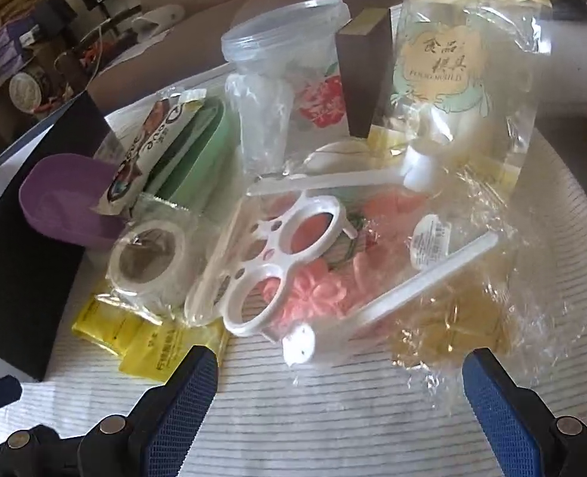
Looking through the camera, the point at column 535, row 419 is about 64 millimetres away.
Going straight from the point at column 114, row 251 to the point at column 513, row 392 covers 250 millimetres.
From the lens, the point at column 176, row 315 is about 224 millimetres away.
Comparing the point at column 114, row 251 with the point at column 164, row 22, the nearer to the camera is the point at column 114, row 251.
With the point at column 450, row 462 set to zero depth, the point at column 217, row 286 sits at 75 millimetres.
